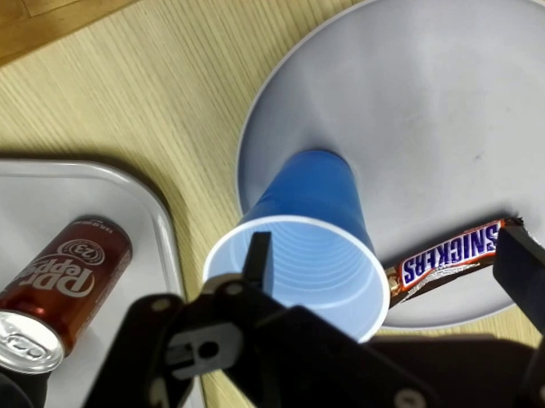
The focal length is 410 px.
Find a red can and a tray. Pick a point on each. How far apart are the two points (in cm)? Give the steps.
Red can: pixel (31, 323), depth ≈ 24.6 cm
Tray: pixel (11, 200), depth ≈ 32.7 cm
Difference across the image ≈ 10.1 cm
Depth difference = 32.7 - 24.6 = 8.1 cm
Distance = √(difference across the image² + depth difference²) = √(10.1² + 8.1²) = 12.9 cm
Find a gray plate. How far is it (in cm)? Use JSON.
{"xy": [457, 92], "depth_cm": 26.8}
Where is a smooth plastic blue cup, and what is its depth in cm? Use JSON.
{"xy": [328, 275], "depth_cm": 26.6}
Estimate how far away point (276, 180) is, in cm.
25.3
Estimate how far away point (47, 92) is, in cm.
28.6
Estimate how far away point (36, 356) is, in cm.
25.8
